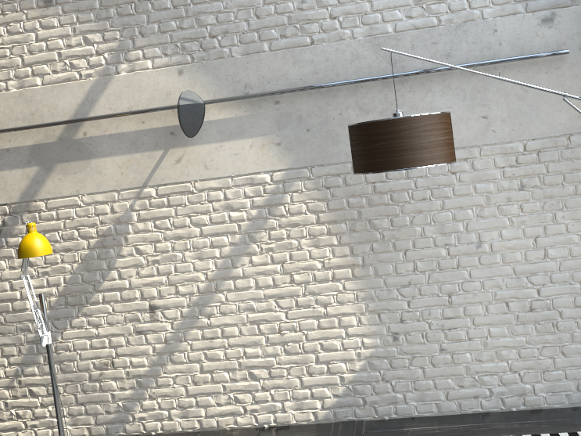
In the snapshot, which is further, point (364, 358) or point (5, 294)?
point (5, 294)

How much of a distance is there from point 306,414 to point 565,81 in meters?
2.74

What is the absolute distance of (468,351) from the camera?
14.9 feet

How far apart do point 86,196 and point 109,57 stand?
98 centimetres

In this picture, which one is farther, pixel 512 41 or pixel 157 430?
pixel 157 430

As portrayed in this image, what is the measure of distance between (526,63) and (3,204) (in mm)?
3680

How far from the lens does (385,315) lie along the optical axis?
15.1 feet

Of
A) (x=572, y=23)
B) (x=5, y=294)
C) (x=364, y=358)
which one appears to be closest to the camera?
(x=572, y=23)

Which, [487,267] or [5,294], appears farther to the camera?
[5,294]

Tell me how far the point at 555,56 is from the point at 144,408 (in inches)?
142

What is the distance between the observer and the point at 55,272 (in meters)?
4.91

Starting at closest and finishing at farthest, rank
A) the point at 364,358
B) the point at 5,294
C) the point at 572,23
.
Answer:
the point at 572,23 < the point at 364,358 < the point at 5,294

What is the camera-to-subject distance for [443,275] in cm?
451

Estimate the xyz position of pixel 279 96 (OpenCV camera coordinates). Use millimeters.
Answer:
(-72, -803, 4546)

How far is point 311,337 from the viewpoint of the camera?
4.68m

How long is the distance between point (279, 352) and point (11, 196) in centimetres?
218

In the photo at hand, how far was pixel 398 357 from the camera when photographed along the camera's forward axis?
461 centimetres

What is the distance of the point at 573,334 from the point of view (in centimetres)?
443

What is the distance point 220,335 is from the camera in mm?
4781

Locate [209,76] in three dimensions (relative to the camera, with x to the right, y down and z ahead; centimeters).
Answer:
(-54, -95, 460)

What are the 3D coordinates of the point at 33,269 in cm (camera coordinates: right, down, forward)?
(-182, 36, 493)

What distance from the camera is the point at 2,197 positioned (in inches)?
193

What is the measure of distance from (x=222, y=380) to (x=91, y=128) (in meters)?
1.95
